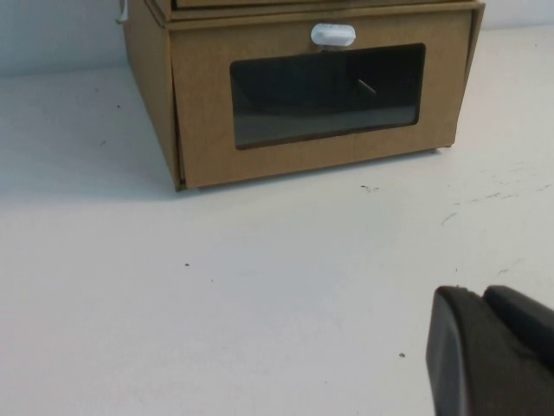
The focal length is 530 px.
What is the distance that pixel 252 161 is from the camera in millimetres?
461

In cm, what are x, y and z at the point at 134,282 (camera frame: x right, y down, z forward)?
(-9.7, 4.9, 36.8)

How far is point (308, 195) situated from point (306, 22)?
14.2 cm

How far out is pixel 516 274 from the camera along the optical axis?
0.38 metres

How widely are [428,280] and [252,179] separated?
0.612ft

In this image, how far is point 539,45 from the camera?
830 mm

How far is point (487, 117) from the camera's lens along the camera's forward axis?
0.60 m

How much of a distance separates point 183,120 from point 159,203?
0.08m

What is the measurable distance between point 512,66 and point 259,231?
527 millimetres

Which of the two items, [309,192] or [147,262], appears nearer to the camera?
[147,262]

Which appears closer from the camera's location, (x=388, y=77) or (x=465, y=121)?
(x=388, y=77)

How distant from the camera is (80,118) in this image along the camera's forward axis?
0.59 meters

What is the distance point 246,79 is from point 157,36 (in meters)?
0.07

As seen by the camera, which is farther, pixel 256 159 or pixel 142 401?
pixel 256 159

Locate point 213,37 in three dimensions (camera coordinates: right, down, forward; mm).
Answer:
(-45, -131, 397)

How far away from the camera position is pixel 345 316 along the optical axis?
13.54 inches

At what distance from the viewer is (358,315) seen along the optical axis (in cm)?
34.5

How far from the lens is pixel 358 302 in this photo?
1.164 feet

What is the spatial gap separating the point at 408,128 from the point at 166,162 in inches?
9.17

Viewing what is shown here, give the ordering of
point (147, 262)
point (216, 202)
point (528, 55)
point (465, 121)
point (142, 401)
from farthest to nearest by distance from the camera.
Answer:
point (528, 55) → point (465, 121) → point (216, 202) → point (147, 262) → point (142, 401)

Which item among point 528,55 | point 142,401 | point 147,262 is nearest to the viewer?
point 142,401

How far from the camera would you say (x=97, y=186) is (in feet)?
1.54

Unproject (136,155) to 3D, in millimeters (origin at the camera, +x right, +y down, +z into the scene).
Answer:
(-134, -56, 519)
